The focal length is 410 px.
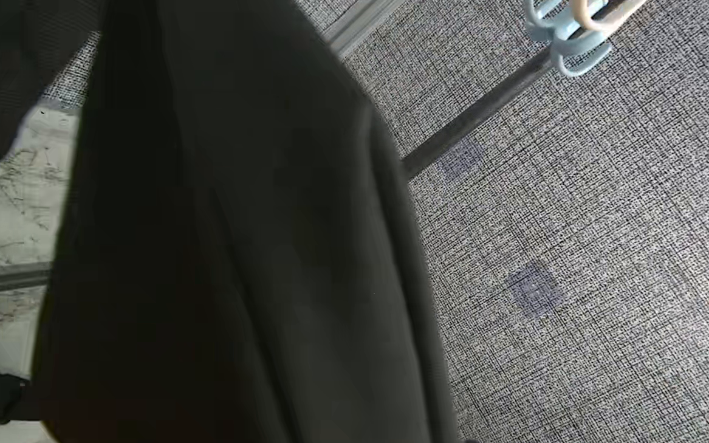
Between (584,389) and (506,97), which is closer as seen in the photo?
(506,97)

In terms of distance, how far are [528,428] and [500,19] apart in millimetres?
578

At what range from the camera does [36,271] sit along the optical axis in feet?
1.189

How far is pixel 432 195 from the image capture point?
0.653 m

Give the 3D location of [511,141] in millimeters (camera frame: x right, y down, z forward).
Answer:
(237, -112, 608)

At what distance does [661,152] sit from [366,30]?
465 mm

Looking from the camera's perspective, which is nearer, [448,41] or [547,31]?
[547,31]

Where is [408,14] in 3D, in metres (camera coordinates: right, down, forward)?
(0.089, -0.313, 0.662)

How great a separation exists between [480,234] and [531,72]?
1.095 ft

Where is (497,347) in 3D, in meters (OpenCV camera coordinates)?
(0.222, 0.182, 0.619)

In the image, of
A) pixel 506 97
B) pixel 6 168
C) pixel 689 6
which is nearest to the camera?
pixel 506 97

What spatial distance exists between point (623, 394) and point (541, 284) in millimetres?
174

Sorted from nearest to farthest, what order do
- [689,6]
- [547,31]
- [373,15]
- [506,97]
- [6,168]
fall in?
1. [547,31]
2. [506,97]
3. [6,168]
4. [689,6]
5. [373,15]

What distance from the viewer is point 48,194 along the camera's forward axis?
1.376 ft

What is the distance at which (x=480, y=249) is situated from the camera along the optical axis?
62.7cm

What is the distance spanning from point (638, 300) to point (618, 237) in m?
0.084

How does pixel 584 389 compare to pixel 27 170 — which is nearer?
pixel 27 170

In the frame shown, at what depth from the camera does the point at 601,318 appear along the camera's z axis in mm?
566

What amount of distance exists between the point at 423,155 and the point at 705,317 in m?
0.463

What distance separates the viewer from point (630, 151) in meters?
0.552

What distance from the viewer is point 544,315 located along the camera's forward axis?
23.36 inches

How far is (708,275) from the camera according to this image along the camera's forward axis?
0.519m

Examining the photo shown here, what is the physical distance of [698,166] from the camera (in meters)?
0.523
